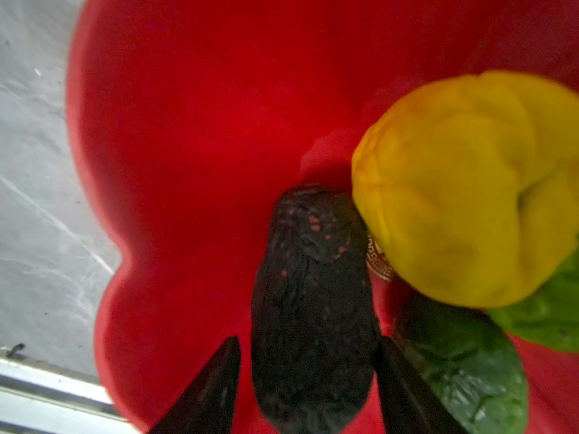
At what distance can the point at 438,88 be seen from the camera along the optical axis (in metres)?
0.057

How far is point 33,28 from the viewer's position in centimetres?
9.3

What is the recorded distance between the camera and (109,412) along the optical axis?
0.494 ft

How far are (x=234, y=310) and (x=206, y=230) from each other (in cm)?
4.0

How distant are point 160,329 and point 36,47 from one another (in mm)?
107

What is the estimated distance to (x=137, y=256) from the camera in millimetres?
71

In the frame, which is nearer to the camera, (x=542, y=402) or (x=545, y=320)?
(x=545, y=320)

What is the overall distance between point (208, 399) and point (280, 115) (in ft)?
0.282

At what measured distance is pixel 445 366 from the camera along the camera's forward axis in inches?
3.79

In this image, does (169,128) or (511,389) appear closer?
(169,128)

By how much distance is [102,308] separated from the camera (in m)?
0.073

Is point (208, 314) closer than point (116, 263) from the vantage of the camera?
Yes

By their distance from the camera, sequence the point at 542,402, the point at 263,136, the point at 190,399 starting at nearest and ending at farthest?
the point at 190,399 < the point at 263,136 < the point at 542,402

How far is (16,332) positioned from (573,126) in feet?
0.743

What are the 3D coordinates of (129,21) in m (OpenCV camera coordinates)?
(-0.034, -0.039, 0.053)

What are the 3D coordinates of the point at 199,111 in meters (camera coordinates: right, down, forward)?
(-0.026, -0.029, 0.072)

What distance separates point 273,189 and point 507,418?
0.127m

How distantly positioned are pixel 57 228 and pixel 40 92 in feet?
0.176

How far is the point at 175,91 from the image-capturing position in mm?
65

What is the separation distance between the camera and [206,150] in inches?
3.12

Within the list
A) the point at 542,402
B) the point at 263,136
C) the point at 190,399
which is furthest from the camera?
the point at 542,402

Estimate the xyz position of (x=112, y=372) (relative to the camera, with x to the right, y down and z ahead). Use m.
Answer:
(-0.054, 0.044, 0.080)

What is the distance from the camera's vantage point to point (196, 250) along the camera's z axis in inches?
3.58
